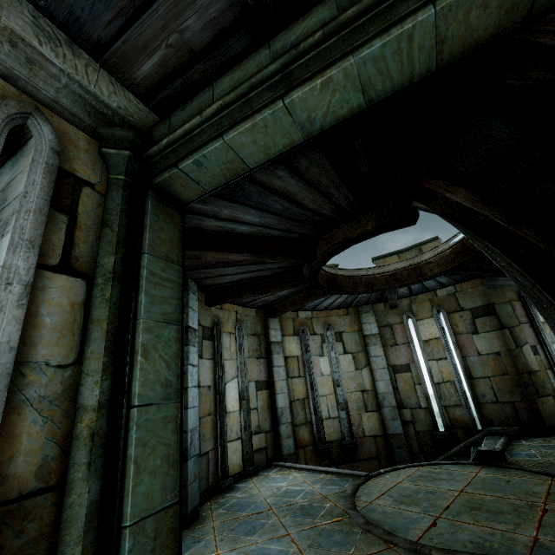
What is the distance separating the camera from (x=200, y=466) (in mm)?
5242

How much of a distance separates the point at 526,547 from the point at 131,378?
429cm

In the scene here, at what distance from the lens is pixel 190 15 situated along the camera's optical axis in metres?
2.01

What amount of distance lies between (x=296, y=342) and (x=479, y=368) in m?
5.23

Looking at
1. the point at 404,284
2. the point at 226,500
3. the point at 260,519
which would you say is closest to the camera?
the point at 260,519

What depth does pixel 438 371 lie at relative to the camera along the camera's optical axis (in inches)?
331

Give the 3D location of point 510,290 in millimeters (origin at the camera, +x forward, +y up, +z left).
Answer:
(8234, -373, -6909)

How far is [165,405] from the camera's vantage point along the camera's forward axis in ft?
6.49

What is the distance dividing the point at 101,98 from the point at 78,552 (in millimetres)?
2915

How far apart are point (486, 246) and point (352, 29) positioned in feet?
10.1

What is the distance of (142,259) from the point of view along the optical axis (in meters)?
2.19

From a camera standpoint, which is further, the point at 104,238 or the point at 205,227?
the point at 205,227

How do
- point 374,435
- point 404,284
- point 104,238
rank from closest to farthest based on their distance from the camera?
point 104,238, point 404,284, point 374,435

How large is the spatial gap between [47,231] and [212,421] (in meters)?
5.39

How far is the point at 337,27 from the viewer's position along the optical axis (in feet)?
5.35

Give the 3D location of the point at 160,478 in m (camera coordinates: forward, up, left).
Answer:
(1.80, -1.31, 0.76)

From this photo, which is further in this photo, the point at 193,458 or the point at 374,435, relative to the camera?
the point at 374,435

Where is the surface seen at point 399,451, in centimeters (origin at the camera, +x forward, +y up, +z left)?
(809, -507, -355)

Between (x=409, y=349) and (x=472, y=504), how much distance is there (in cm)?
531

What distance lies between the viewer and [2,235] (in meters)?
1.64

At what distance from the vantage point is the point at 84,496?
57.5 inches

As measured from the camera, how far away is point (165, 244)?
2402 millimetres

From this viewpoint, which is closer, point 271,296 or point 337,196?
point 337,196
